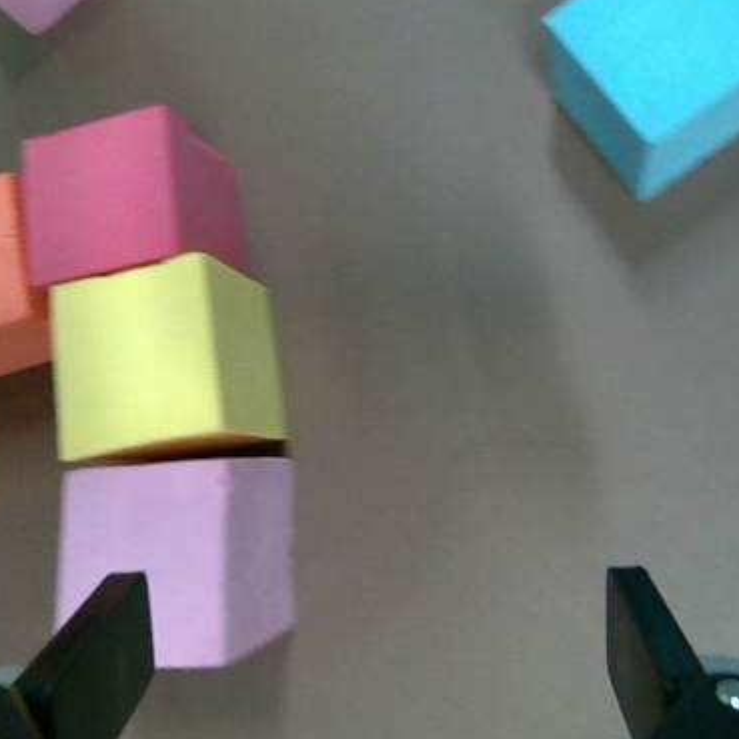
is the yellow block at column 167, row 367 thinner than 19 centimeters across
Yes.

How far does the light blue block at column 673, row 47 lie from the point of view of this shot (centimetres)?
25.0 centimeters.

